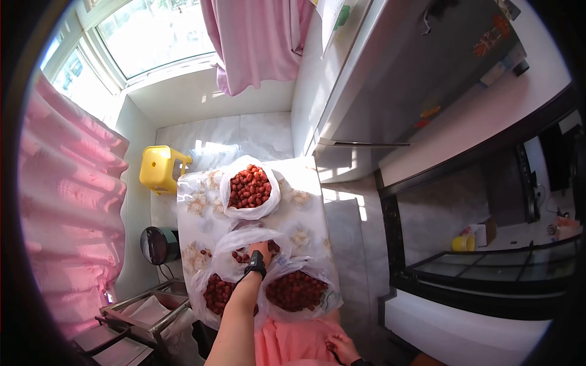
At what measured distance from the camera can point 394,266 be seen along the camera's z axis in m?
1.212

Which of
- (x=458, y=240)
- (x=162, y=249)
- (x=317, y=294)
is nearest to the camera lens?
(x=317, y=294)

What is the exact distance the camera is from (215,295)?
54.2 cm

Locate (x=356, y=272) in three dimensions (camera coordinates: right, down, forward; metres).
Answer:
(0.379, 0.665, 1.172)

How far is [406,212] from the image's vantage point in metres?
1.332

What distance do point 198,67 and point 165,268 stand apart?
136.5 cm

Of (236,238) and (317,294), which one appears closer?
(236,238)

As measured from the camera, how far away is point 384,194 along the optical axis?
132.2 centimetres

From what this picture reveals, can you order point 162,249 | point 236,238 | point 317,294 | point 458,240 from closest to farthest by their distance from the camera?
1. point 236,238
2. point 317,294
3. point 162,249
4. point 458,240

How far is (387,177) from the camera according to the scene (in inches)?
47.93

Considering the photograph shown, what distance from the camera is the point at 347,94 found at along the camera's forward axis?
1210 millimetres

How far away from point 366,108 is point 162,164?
137.7 cm

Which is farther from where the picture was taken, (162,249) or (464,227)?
(464,227)

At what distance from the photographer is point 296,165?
0.756 m

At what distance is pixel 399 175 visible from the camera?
108.2 cm

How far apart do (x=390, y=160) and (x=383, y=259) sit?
735 millimetres

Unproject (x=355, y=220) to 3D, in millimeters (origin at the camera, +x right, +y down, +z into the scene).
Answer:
(368, 291, 1262)

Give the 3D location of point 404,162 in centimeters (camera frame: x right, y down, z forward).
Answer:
(61.8, -10.0, 102.2)

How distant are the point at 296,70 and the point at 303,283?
42.71 inches

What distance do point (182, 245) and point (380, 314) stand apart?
1.411 m

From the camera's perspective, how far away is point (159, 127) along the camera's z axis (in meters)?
1.183

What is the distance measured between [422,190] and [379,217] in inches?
20.81

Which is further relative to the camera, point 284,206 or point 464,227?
point 464,227
